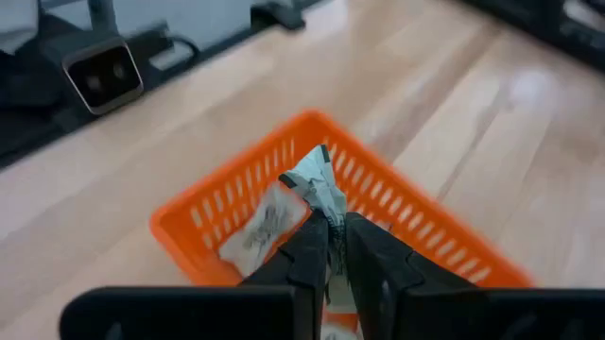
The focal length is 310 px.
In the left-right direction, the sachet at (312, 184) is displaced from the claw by 0.3 inches left.
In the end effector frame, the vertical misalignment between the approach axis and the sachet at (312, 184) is 0.5 inches up.
